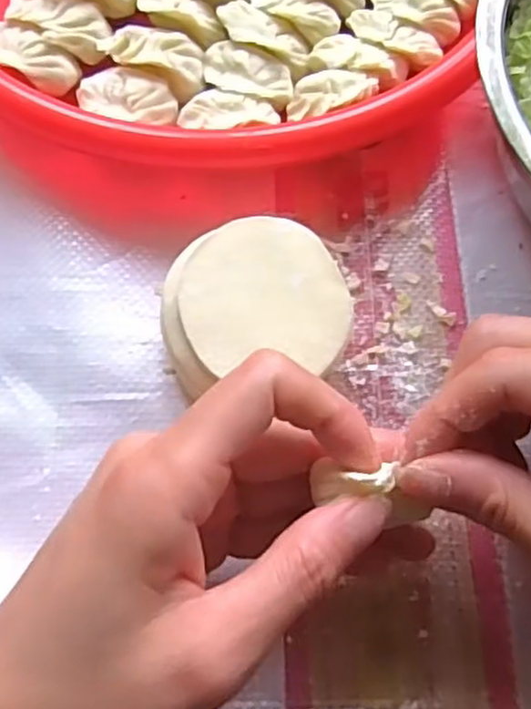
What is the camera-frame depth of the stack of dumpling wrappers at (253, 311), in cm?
25.5
